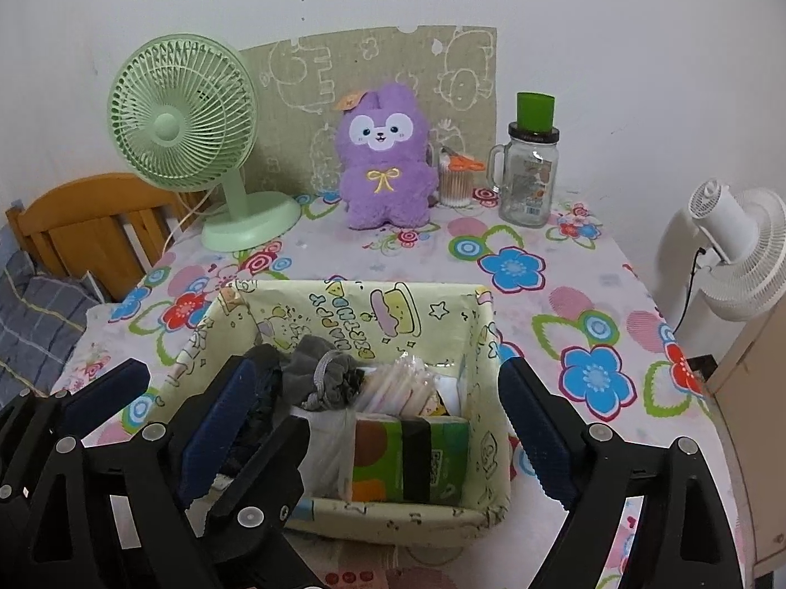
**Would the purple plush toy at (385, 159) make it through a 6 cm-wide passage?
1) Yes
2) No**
2

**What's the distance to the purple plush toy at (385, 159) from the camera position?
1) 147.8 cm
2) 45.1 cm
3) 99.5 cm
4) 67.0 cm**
2

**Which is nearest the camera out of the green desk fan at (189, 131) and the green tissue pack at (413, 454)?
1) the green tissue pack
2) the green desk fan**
1

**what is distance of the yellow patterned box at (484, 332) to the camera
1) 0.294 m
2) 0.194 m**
2

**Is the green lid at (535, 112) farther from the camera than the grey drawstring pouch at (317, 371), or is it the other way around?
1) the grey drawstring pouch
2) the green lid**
2

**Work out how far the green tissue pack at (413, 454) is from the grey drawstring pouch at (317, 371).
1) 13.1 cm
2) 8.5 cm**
2

